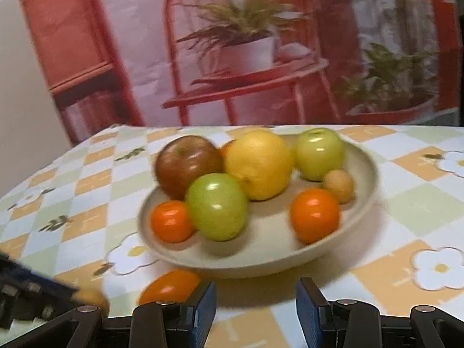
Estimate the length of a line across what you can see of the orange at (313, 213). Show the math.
True span ≈ 3.3 cm
Edge pixels: (291, 225), (337, 202)
Span in pixels = √((337 − 291)² + (225 − 202)²) = 51 px
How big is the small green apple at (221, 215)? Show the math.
True span ≈ 5.0 cm
Edge pixels: (204, 174), (231, 238)
Span in pixels = √((231 − 204)² + (238 − 174)²) = 69 px
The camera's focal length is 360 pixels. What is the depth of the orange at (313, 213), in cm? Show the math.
Depth = focal length × true span / span in pixels = 360 × 3.3 / 51 = 23.3 cm
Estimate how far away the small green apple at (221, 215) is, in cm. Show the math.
Depth = focal length × true span / span in pixels = 360 × 5.0 / 69 = 26.1 cm
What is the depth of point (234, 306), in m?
0.216
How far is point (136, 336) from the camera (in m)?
0.080
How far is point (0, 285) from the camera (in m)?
0.125
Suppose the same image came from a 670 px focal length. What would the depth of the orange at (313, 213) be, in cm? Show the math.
Depth = focal length × true span / span in pixels = 670 × 3.3 / 51 = 43.4 cm
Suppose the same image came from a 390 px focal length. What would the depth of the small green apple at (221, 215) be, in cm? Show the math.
Depth = focal length × true span / span in pixels = 390 × 5.0 / 69 = 28.3 cm
